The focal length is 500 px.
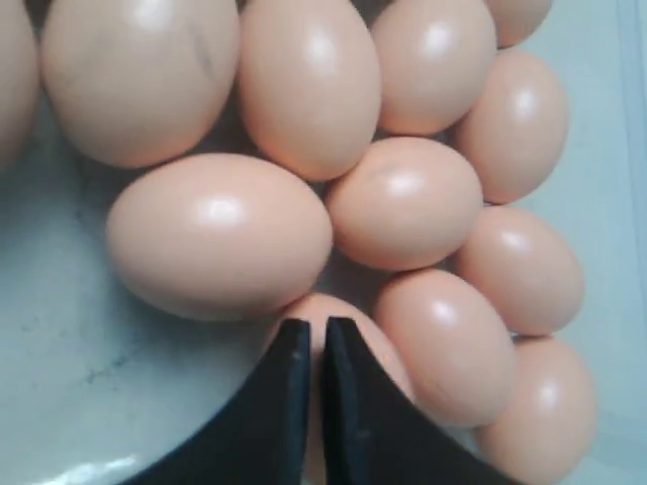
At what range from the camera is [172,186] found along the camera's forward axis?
0.347ft

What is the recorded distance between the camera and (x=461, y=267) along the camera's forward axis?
0.543 feet

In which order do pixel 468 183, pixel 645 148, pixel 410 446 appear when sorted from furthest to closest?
pixel 645 148 > pixel 468 183 > pixel 410 446

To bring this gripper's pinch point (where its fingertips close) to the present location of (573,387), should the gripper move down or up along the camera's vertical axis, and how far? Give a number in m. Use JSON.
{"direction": "down", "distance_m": 0.023}

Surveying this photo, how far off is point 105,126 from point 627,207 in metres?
0.181

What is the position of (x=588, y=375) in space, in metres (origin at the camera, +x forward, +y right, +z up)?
(0.172, 0.091, -0.053)

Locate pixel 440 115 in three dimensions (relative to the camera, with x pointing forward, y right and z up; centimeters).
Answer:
(14.7, 3.5, 3.1)

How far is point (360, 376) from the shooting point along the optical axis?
0.291 ft

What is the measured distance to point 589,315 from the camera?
0.189 metres

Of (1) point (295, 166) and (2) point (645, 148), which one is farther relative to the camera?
(2) point (645, 148)

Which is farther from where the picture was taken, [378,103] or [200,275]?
[378,103]

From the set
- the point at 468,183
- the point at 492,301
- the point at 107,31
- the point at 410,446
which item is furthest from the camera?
the point at 492,301

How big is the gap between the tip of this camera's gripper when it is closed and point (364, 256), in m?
0.033

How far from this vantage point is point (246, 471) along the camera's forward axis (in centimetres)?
6.1

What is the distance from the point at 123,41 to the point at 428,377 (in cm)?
11.4

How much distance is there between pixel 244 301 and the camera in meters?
0.112

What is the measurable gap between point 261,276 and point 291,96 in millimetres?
43

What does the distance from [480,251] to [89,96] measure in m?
0.121

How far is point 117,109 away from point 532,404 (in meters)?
0.150

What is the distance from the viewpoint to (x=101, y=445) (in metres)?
0.136

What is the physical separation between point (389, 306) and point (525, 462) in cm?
7.2

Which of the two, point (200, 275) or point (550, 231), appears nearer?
point (200, 275)

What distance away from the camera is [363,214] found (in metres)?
0.135

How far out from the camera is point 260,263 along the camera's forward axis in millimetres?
109

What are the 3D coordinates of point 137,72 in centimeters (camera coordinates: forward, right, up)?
(9.9, -3.6, 3.0)

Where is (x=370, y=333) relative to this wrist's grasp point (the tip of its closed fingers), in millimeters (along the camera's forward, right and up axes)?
(10, 13, 2)

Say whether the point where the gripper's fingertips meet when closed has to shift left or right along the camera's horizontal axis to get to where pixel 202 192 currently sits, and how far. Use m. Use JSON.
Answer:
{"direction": "left", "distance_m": 0.025}
